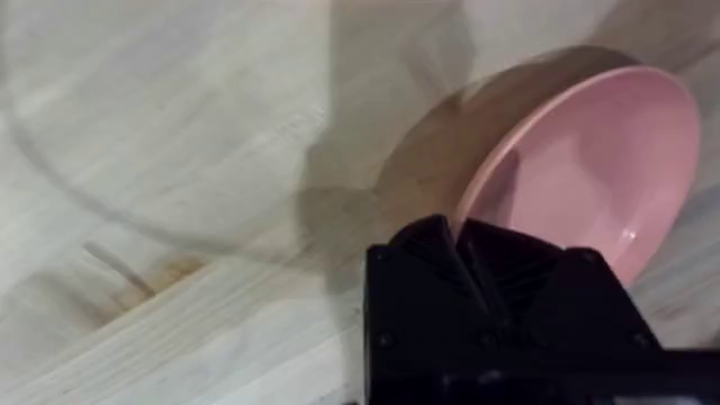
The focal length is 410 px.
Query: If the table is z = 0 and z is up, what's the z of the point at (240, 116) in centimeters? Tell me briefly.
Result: Its height is 0.0 cm.
